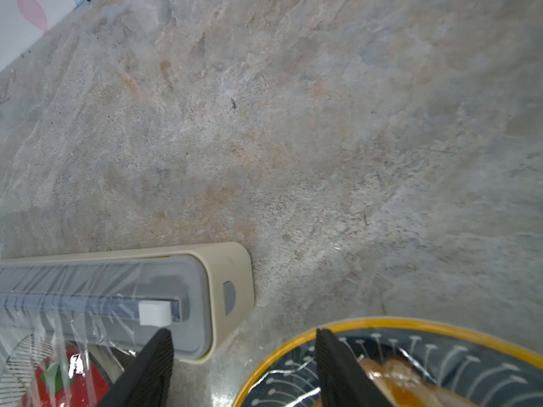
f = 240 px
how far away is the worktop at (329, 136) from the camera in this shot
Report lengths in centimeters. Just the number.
16.5

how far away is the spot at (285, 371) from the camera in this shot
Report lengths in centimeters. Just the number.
13.6

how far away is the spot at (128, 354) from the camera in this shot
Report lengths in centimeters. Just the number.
17.0

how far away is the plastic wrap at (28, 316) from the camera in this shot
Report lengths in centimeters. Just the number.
16.1

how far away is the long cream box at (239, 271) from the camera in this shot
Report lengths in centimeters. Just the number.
16.0

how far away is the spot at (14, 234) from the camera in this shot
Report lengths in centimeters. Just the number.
28.1

